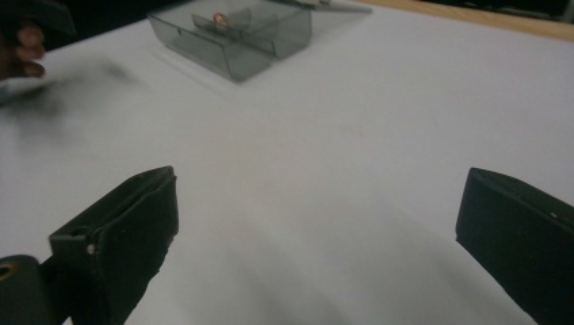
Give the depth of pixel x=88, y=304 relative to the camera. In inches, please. Maybe 2.3 inches.
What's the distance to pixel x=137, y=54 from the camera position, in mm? Looks like 403 millimeters.
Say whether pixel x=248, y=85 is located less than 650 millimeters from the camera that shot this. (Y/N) Y.
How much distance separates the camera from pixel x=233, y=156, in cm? 23.6 centimeters, roughly.
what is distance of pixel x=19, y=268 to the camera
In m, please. Maybe 0.054 meters.
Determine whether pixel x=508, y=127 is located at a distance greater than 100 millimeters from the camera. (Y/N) Y.
